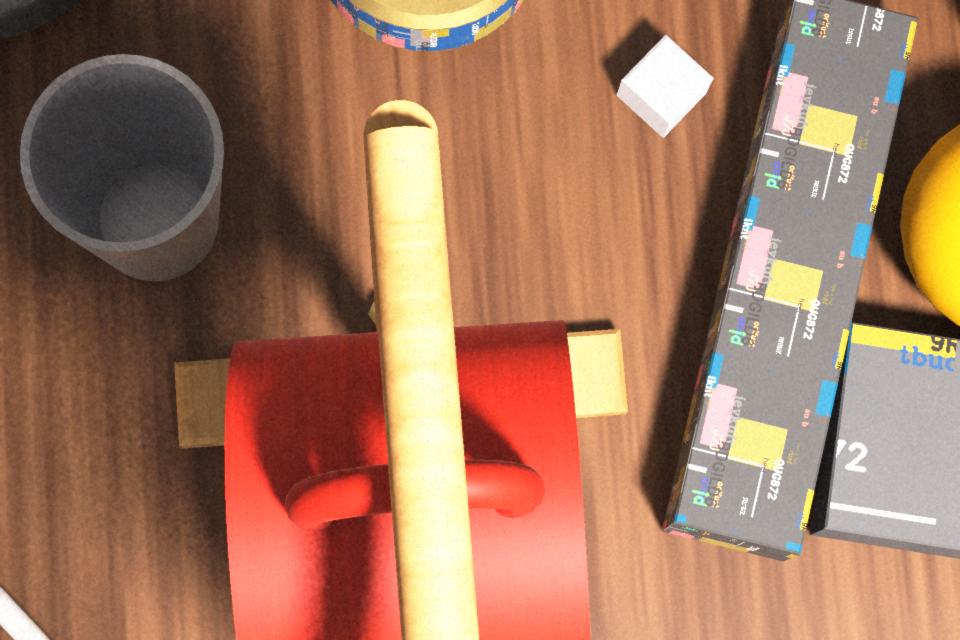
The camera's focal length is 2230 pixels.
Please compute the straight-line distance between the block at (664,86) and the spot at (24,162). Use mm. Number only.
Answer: 233
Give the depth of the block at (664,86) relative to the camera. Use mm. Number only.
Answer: 805
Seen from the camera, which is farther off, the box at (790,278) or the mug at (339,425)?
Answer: box
